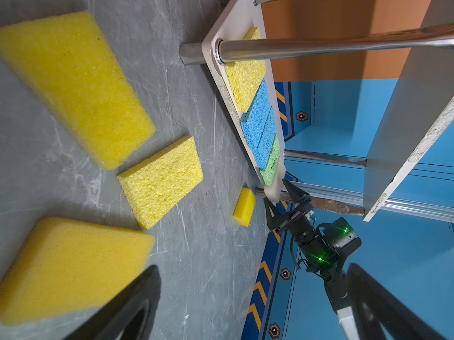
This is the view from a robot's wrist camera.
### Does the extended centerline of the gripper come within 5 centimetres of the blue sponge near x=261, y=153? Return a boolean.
false

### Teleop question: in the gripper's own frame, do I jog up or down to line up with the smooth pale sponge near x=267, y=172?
down

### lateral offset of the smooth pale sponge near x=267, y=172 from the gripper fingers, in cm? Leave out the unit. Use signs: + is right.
3.9

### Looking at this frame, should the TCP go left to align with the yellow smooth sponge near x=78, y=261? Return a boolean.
true

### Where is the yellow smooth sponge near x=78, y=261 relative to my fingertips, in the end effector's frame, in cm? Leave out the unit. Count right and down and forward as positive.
-15.6, 6.0, 5.8

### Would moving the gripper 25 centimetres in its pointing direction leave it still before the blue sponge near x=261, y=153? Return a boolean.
true

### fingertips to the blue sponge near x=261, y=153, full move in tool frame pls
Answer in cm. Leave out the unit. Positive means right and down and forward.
2.2, 7.8, 32.9

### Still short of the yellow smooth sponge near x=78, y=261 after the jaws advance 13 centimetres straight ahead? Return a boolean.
false

